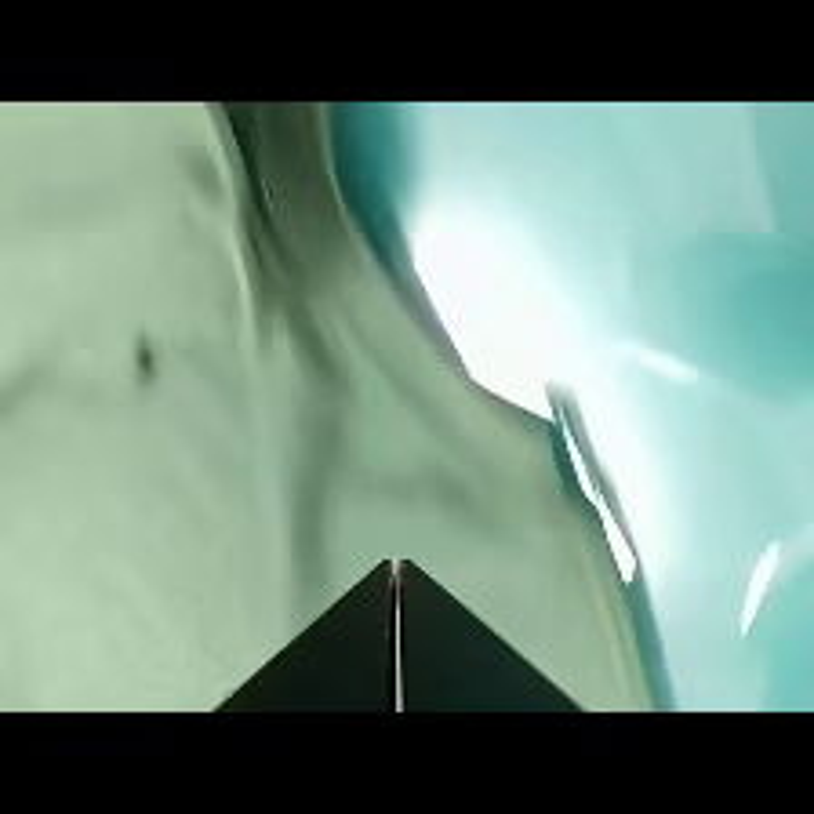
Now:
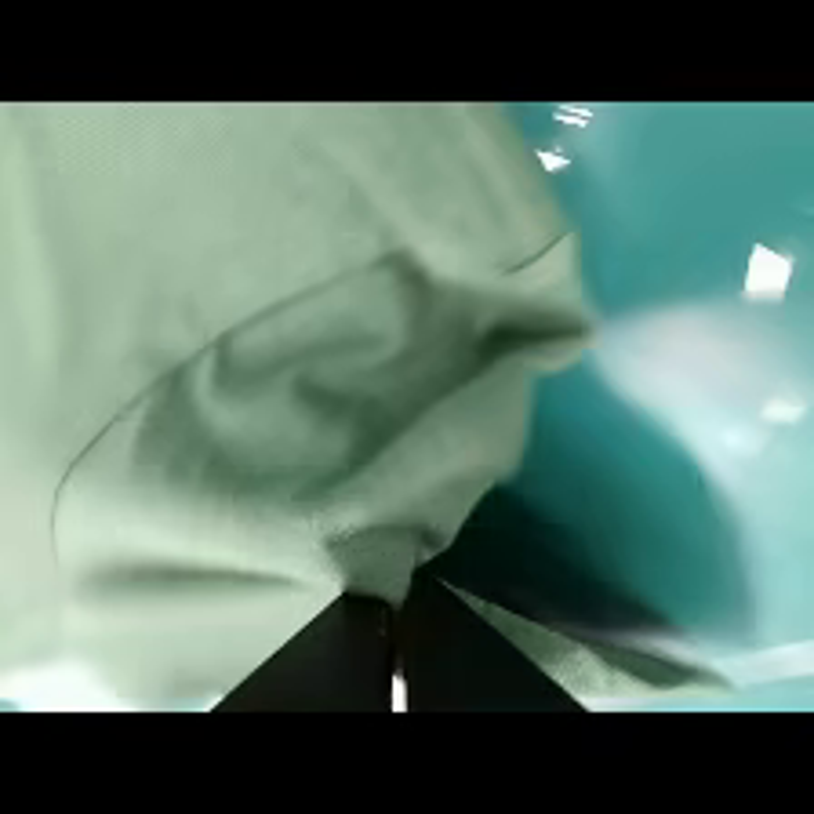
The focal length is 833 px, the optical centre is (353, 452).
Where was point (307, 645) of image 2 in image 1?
on the gripper
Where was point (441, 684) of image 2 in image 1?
on the gripper
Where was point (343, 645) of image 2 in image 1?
on the gripper
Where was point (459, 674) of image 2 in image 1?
on the gripper
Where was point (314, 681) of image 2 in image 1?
on the gripper
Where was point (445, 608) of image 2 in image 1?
on the gripper
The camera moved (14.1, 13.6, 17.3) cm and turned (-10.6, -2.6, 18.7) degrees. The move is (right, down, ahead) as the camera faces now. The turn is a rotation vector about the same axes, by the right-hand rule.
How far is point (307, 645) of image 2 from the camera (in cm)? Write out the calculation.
Match in image 1: it moves with the camera, so can't triangulate
Estimated depth ≈ 12.5 cm
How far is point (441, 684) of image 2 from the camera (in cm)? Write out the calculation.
Match in image 1: it moves with the camera, so can't triangulate
Estimated depth ≈ 11.4 cm
